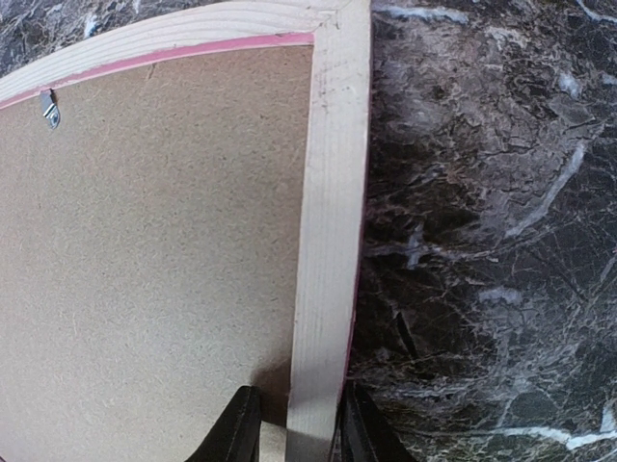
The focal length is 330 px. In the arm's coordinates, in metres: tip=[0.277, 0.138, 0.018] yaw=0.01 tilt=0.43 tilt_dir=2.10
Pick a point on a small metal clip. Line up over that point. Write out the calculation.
Small metal clip: pixel (48, 101)
Spot straight below the gripper: (301, 398)
Gap right in the picture: about -0.118 m
Gap up in the picture: about 0.111 m
Picture right, in the arm's axes = (cos(yaw), sin(yaw)) = (cos(0.01), sin(0.01)) = (1.000, 0.010)
Picture up, in the arm's axes = (-sin(yaw), cos(yaw)) = (-0.010, 1.000)
Move = gap right * picture right + gap up * picture up = -0.118 * (1.000, 0.010) + 0.111 * (-0.010, 1.000) = (-0.119, 0.110) m
New position = tip + move = (0.277, 0.138) + (-0.119, 0.110) = (0.158, 0.248) m
Length of the move = sqrt((-0.119)^2 + 0.110^2) = 0.162 m
Lined up before the move (within 0.02 m)? 0.162 >= 0.02, so no
